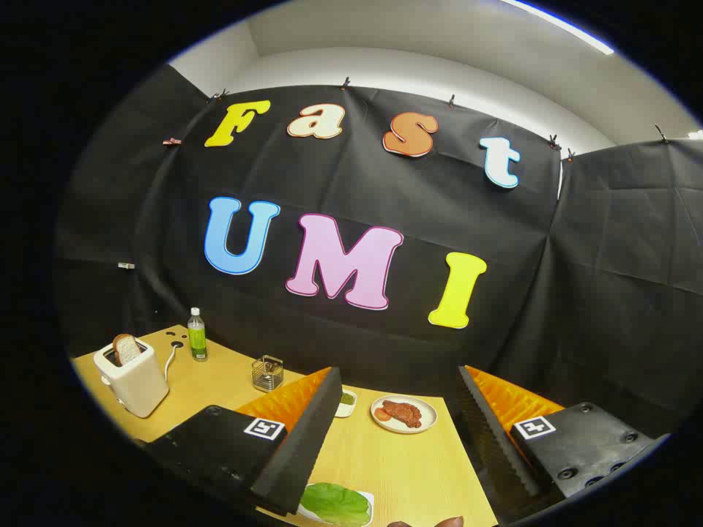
How far is the point at 370,405 from where the picture was taken? A rough figure will do. Tell me briefly.
60 centimetres from the camera.
Measure the point at 584,288 to the point at 370,405, straight line. A rough figure will do. Tell me briefly.
Straight line: 83 centimetres.
Estimate depth: the point at 584,288. A rough figure will do. Tell me briefly.
Depth: 51 centimetres.
camera-to-point at 528,193 minus camera-to-point at 221,387? A rough figure will do. Tell me briefly.
15 centimetres more distance.
For this image, determine the depth of the point at 492,318. A rough figure will do. Tell me briefly.
Its depth is about 73 centimetres.
